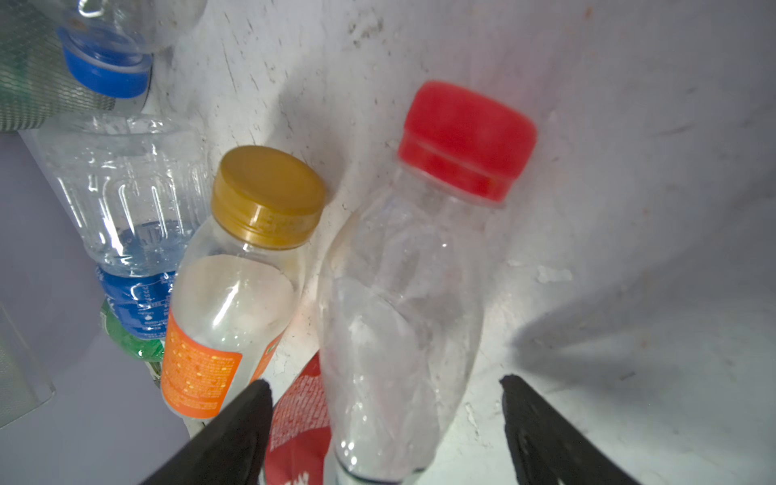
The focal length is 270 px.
Is it wrong to say that the orange-label bottle at (197,369) sits left of the red cap at (462,144) from the camera's point of view?
No.

Which statement about distance from the camera is true: the red cap at (462,144) is nearer or the orange-label bottle at (197,369) is nearer?
The red cap is nearer.

The orange-label bottle at (197,369) sits toward which compass direction, east or west, if this photo was taken with the camera level and looking south?
East.

If a radar at the camera scanned the scene, which of the orange-label bottle at (197,369) or the red cap at (462,144) would give the longer echo delay?
The orange-label bottle.

